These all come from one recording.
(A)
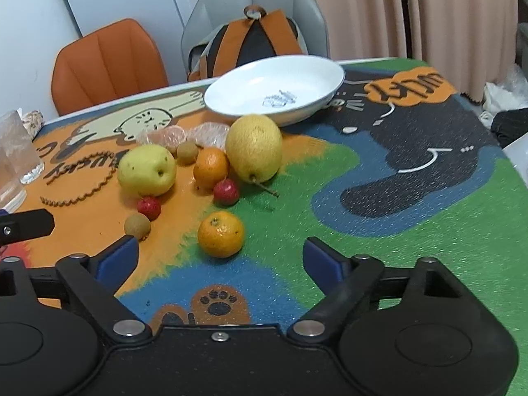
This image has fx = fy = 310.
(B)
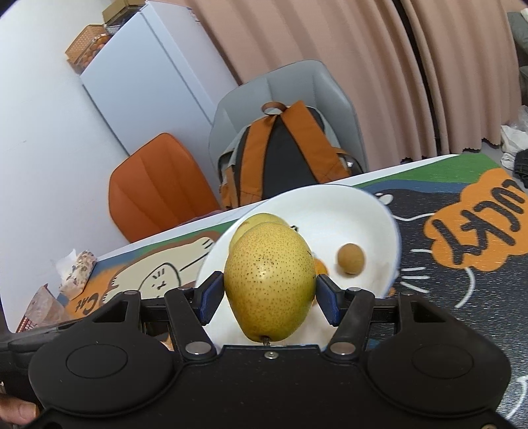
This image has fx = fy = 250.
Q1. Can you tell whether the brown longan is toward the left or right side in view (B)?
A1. right

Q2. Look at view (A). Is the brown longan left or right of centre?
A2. left

